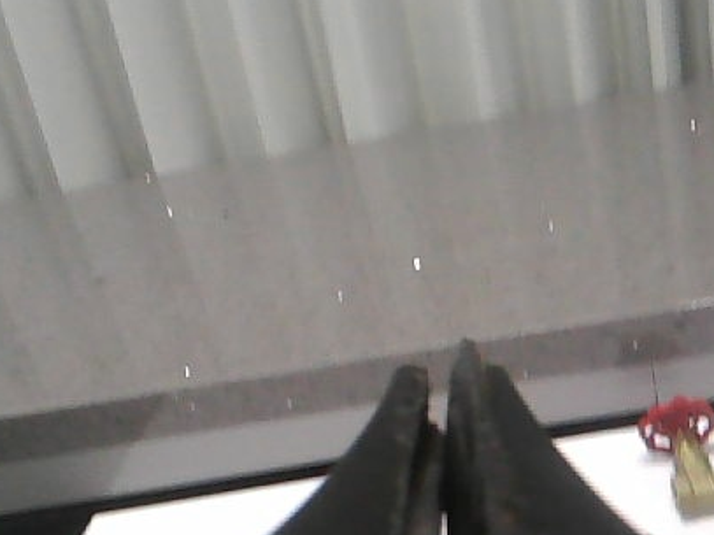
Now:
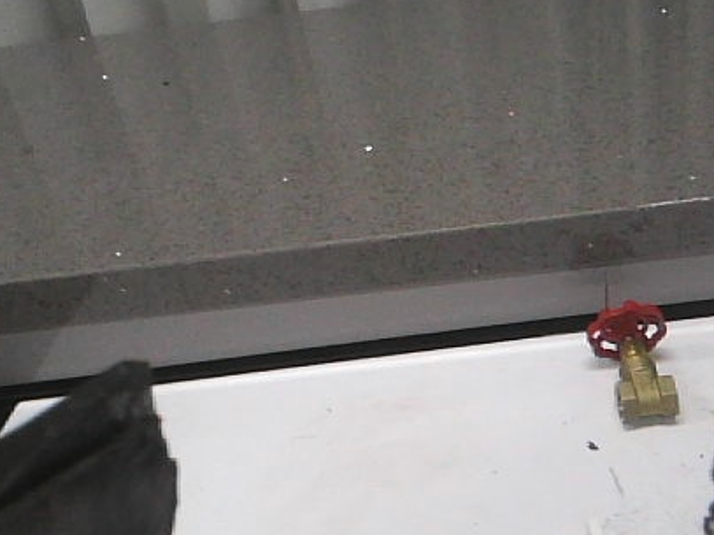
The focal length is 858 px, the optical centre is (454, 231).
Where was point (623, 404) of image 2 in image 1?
[680, 497]
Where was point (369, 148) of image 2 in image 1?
[417, 264]
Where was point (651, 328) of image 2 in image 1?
[702, 421]
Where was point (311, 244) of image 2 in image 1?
[367, 354]
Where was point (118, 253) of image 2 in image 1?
[186, 371]
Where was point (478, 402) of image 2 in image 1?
hidden
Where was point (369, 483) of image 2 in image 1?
out of view
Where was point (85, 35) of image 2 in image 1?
[150, 175]
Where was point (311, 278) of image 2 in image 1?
[368, 387]
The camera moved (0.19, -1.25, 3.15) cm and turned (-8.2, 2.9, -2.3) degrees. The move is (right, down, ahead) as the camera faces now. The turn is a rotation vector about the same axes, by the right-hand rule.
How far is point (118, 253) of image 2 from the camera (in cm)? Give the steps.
In image 1: (186, 371)
Lens distortion: small
With the camera's turn undone = (186, 371) rotated by (8.2, -2.9, 2.3) degrees = (138, 237)
Shift in x = 138 − 118 = 20 px
Pixels from centre = 138 − 454 = -316 px
Depth = (focal length × move right − pixels from centre × move ahead) / shift = (858 × 0.19 − (-316) × 3.15) / 20 = (163.02 − (-995.4)) / 20 = 1158.42 / 20 = 57.9 cm
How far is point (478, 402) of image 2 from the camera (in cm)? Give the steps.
In image 1: hidden, so can't triangulate
Depth ≈ 55.4 cm
